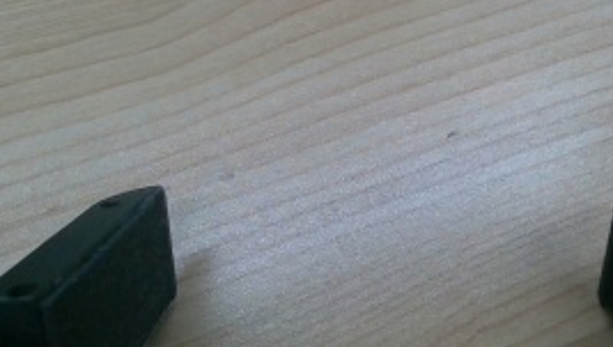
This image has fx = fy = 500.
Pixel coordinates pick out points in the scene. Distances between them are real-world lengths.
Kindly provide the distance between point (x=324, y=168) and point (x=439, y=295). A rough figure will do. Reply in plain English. distance from point (x=324, y=168) to point (x=439, y=295) is roughly 4cm
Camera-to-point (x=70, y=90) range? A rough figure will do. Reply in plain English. From the viewpoint of this photo, point (x=70, y=90) is 13cm away.
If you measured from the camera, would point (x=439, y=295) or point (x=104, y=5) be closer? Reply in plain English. Of point (x=439, y=295) and point (x=104, y=5), the lower depth value goes to point (x=439, y=295).
